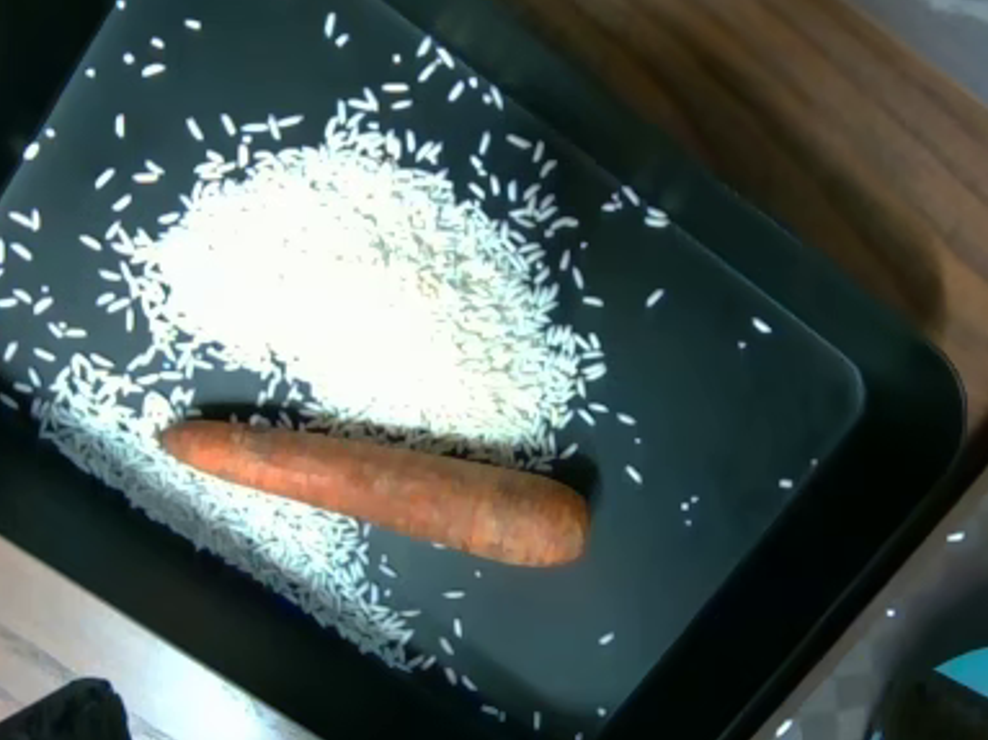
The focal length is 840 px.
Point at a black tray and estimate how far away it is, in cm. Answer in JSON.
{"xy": [718, 594], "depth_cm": 26.9}
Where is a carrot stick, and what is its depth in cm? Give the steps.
Position in the image: (501, 514)
Opposite edges: (166, 447), (584, 531)
Apparent size = √((584 − 166)² + (531 − 447)²) = 426 px
Physical size ≈ 12.6 cm
Depth = focal length × physical size / apparent size = 840 × 12.6 / 426 = 24.8 cm
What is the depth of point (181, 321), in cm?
25.0
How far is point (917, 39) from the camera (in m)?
0.236
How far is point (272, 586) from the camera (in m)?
0.267
